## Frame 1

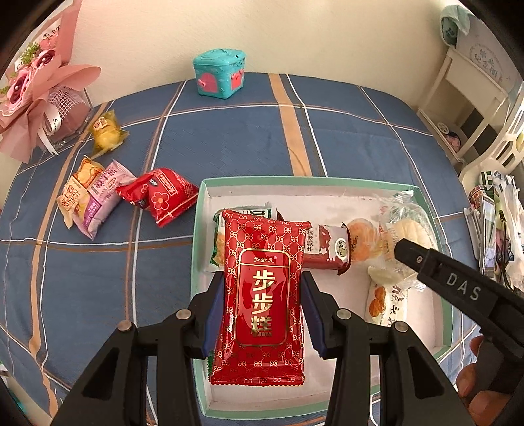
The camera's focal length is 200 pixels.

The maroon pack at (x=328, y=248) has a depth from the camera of 179 millimeters.
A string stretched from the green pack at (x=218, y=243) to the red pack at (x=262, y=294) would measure 77 millimeters.
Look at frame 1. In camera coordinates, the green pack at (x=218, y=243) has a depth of 175 millimeters.
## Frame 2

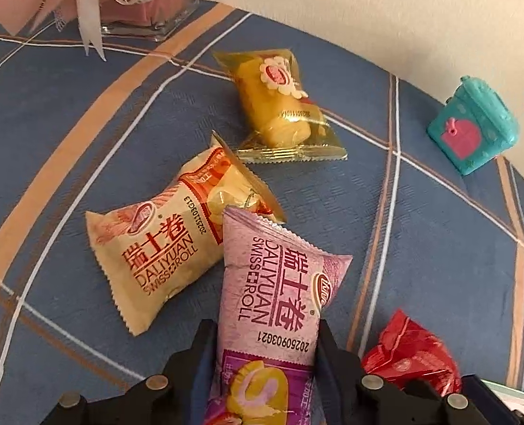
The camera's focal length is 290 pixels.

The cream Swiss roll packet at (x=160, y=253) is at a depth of 126 millimeters.
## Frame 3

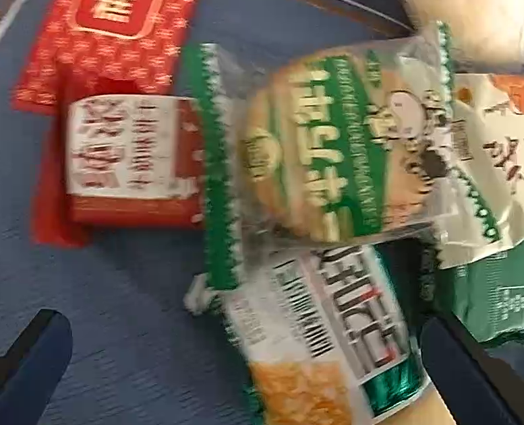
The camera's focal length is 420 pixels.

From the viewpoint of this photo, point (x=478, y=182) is 113 millimeters away.
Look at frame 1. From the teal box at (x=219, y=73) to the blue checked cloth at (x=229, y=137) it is 133 millimeters.
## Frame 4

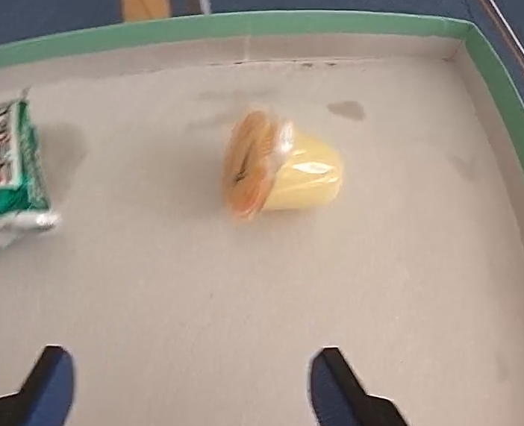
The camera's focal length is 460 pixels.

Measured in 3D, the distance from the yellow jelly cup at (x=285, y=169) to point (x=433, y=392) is 108 millimeters.
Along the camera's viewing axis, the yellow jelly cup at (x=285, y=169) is 160 millimeters out.
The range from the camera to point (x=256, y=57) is 217 millimeters.
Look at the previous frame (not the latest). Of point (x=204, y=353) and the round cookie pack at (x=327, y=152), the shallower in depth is the round cookie pack at (x=327, y=152).
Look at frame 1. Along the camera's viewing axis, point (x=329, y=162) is 261 millimeters out.
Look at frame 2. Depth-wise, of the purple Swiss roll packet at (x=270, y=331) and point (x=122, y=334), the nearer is the purple Swiss roll packet at (x=270, y=331).
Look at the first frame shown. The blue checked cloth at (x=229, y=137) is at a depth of 267 millimeters.
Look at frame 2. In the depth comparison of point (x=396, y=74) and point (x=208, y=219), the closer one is point (x=208, y=219).
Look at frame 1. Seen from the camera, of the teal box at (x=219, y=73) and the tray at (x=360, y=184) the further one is the teal box.
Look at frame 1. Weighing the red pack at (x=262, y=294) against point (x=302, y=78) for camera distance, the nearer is the red pack at (x=262, y=294).
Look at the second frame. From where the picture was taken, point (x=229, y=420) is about 81 millimeters away.
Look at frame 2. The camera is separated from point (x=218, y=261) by 162 millimeters.
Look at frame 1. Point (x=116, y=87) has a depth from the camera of 312 millimeters.
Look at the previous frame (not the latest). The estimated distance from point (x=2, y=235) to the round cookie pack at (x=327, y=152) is 115 millimeters.
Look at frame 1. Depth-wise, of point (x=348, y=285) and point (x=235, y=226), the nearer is point (x=235, y=226).
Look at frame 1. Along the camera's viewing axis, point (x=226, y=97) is 315 millimeters out.
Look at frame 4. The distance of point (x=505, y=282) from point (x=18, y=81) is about 250 millimeters.
